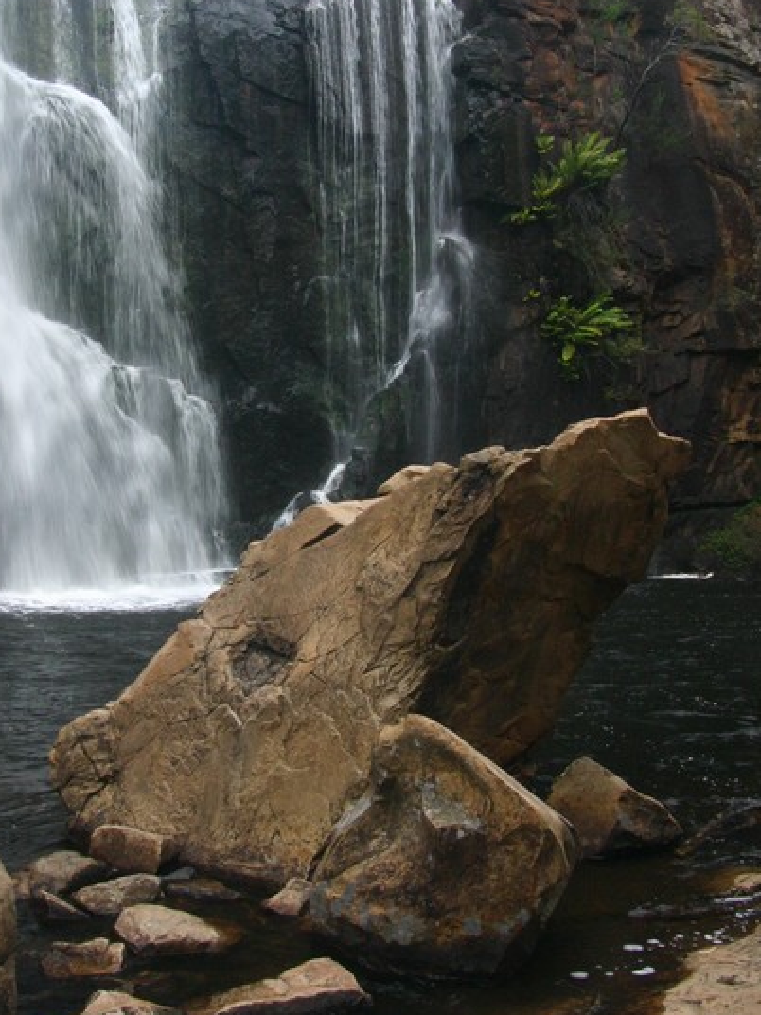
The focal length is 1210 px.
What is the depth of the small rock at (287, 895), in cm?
597.3
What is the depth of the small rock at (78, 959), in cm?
545.7
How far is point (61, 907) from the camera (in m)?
5.992
